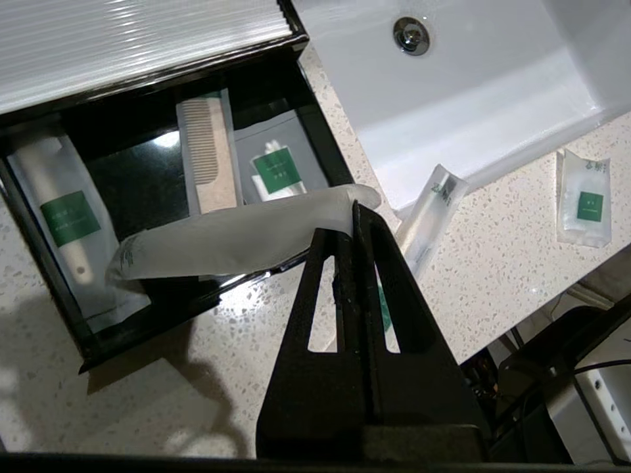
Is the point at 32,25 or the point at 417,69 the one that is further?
the point at 417,69

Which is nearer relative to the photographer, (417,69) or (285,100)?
(285,100)

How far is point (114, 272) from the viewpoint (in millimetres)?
273

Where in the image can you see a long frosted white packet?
(234, 238)

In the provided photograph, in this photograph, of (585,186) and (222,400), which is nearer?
(222,400)

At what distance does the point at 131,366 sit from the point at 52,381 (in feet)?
0.155

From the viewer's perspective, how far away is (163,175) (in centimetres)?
29.9

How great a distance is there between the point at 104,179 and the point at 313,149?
15.1 cm

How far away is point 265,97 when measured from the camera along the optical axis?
332mm

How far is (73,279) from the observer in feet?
0.877

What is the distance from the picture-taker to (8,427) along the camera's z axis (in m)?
0.260

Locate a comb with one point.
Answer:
[208,155]

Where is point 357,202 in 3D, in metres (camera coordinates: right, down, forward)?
(0.014, -0.011, 0.137)

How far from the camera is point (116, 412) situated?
28.0cm

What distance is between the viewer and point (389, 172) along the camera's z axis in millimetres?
518

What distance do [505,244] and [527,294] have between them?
5.3 cm

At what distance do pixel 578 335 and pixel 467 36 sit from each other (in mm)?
440

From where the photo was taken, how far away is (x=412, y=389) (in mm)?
77

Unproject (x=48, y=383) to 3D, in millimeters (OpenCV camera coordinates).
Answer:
(-171, 94, 270)

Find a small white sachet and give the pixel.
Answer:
(584,196)

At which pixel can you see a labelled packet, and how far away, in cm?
[70,221], 26.8 cm
